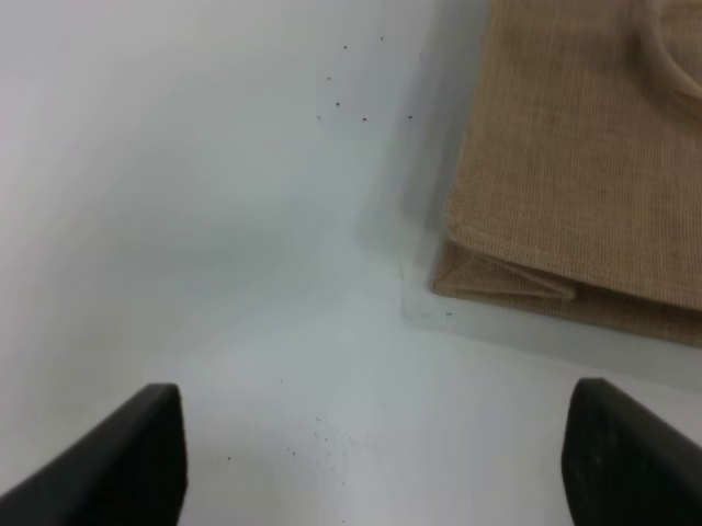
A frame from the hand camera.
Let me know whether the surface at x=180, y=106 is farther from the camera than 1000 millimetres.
no
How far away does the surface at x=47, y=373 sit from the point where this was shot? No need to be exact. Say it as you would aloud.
three hundred seventy-one millimetres
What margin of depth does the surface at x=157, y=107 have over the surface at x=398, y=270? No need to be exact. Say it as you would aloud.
sixty-five millimetres
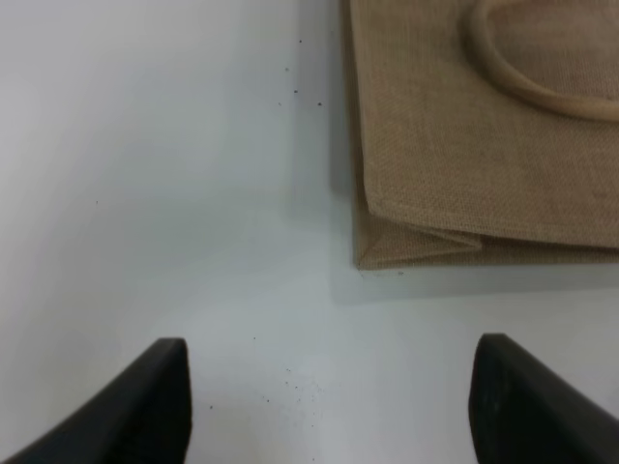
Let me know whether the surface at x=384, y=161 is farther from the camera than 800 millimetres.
no
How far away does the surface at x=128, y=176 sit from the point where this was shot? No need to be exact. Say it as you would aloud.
four hundred thirty-nine millimetres
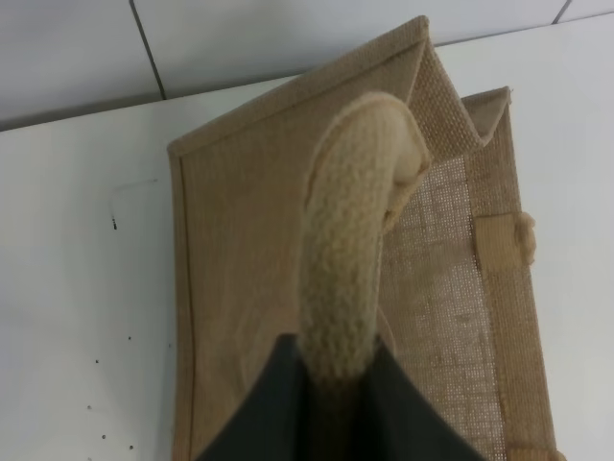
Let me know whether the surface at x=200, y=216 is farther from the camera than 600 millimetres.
no
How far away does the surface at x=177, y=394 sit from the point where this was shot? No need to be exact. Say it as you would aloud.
four hundred eighty-four millimetres
